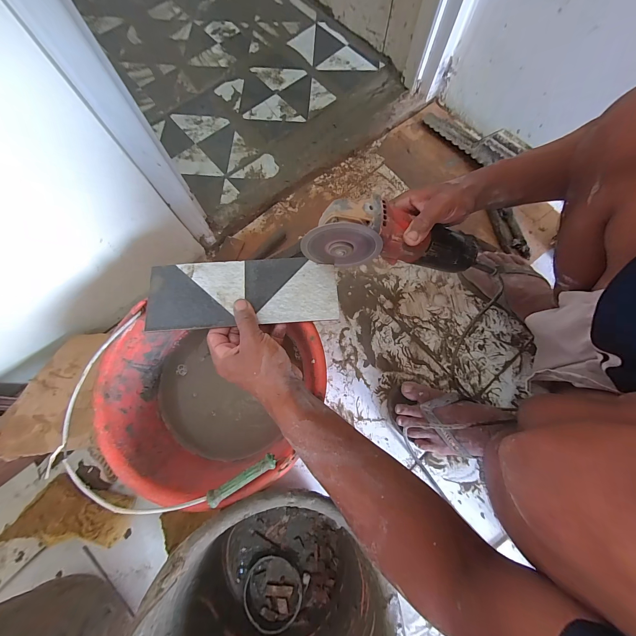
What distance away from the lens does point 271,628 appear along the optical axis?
0.410 metres

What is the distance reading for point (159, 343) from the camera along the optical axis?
42.0 cm

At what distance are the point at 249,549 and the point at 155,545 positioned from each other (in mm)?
168

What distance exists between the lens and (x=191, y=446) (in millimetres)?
401

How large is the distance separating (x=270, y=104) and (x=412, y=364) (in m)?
0.720

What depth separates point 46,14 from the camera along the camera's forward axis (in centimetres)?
22.9

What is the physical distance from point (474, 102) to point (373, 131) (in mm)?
244

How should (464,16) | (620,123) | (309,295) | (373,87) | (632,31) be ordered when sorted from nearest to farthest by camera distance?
(620,123) < (309,295) < (632,31) < (464,16) < (373,87)

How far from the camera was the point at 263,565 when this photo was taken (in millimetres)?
454

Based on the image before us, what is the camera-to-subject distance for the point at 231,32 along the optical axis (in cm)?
77.6

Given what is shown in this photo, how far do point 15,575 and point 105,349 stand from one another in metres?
0.449

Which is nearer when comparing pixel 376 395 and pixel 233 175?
pixel 376 395

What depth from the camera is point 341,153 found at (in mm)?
671

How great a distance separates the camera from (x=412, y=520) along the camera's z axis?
0.789 ft

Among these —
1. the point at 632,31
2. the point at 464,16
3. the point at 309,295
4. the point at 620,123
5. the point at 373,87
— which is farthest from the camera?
the point at 373,87

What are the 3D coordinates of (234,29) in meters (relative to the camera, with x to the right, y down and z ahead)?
(-0.235, -0.817, 0.779)

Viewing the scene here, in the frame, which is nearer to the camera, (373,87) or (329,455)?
(329,455)

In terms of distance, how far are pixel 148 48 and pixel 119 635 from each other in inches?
49.63

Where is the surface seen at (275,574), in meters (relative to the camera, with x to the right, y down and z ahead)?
(-0.069, 0.418, 0.450)

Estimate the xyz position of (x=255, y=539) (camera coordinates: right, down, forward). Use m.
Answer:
(-0.104, 0.366, 0.457)

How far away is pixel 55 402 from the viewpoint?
0.413m

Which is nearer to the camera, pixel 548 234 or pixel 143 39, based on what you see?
pixel 548 234

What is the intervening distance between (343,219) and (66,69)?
0.298 meters
